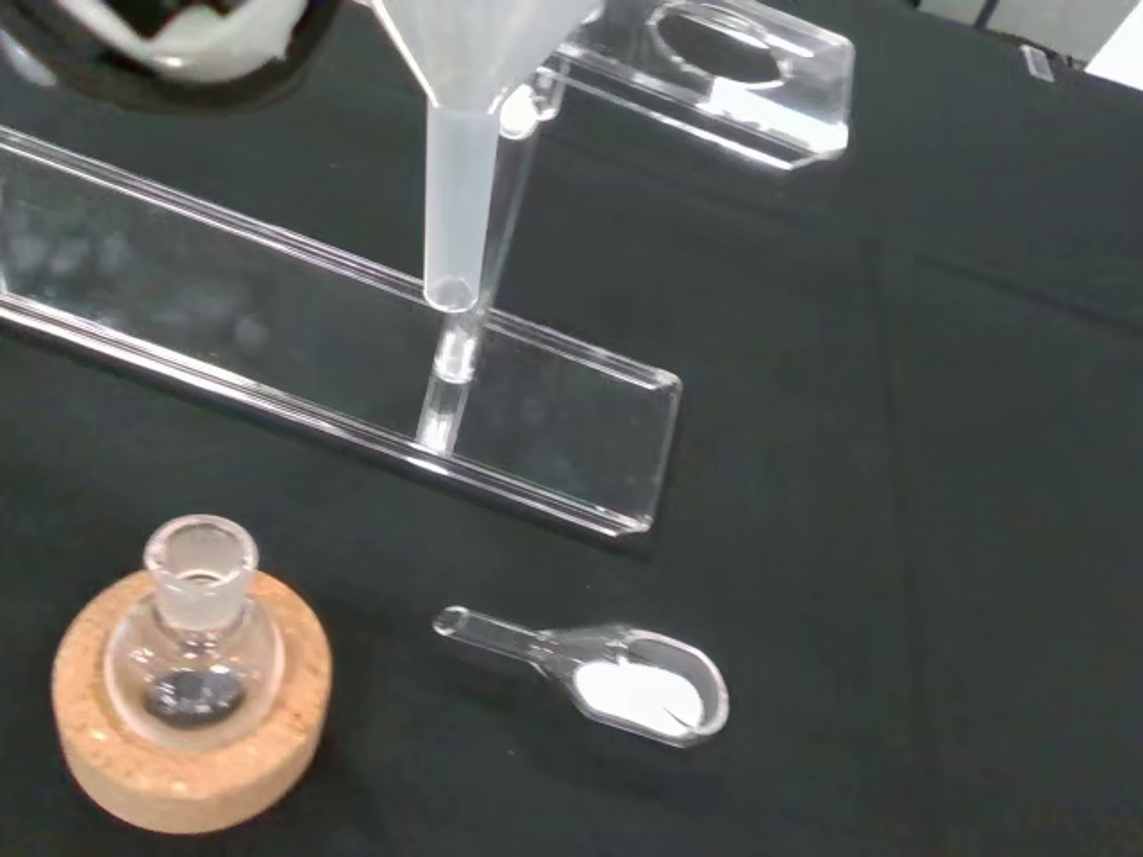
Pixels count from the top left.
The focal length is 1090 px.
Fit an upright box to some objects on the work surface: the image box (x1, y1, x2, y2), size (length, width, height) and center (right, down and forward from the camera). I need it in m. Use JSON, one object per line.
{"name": "glass weighing scoop", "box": [434, 605, 729, 748], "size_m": [0.105, 0.028, 0.028], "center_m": [0.004, 0.085, 0.384]}

